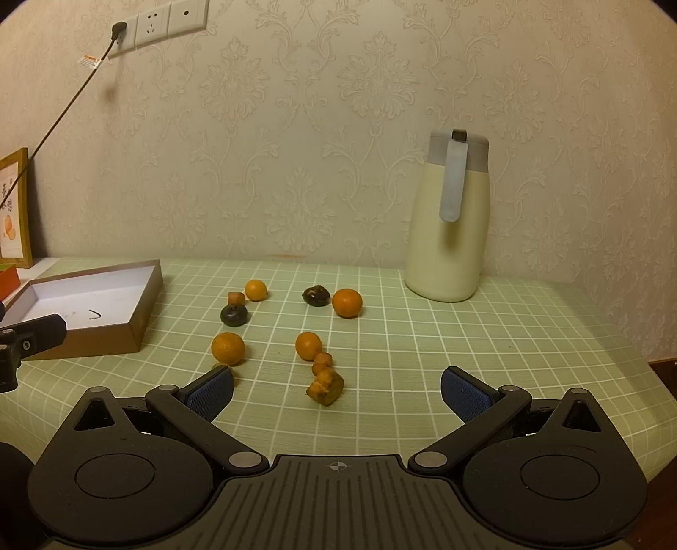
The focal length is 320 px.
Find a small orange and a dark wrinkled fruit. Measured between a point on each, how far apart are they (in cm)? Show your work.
Small orange: at (346, 302), depth ≈ 43.7 cm
Dark wrinkled fruit: at (316, 296), depth ≈ 46.8 cm
Offset across the image ≈ 4.5 cm
Depth offset = 46.8 - 43.7 = 3.1 cm
Straight-line distance = √(offset across the image² + depth offset²) = √(4.5² + 3.1²) = 5.5 cm
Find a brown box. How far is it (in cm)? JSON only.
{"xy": [104, 306], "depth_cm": 43.8}
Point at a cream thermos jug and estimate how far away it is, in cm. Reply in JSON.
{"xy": [449, 218], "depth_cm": 39.1}
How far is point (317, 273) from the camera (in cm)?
57.5
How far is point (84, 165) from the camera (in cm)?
53.5
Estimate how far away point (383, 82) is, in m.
0.465
